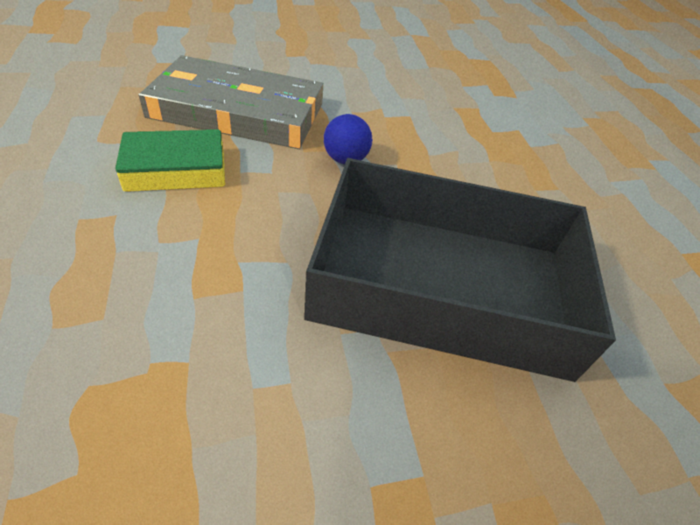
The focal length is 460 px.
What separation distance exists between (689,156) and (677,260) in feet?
0.789

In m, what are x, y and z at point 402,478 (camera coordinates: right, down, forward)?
(0.036, 0.147, 0.314)

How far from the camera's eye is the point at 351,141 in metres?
0.505

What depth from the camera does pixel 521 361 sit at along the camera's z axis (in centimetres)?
37.3

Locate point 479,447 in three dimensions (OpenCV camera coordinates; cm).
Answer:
(9.4, 13.4, 33.4)

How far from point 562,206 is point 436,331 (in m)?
0.183

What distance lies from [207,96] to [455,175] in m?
0.315

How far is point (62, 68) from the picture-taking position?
630 mm

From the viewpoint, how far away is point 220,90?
0.570m

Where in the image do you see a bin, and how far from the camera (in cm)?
(460, 264), 45.1 cm

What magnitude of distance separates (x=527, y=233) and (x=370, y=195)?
0.534 ft

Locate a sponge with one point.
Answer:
[171,160]

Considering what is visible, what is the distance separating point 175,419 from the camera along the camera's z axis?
326mm

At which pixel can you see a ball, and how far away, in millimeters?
(347, 138), 504 millimeters

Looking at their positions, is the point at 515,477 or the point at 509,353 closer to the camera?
the point at 515,477

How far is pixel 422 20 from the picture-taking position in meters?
0.878

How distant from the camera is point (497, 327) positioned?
0.348m

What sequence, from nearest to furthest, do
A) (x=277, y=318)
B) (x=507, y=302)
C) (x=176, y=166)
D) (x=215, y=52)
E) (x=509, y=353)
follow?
(x=509, y=353) < (x=277, y=318) < (x=507, y=302) < (x=176, y=166) < (x=215, y=52)

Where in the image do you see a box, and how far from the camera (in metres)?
(234,101), 0.557 metres

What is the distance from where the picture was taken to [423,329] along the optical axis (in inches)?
14.49

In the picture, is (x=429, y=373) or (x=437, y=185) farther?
(x=437, y=185)
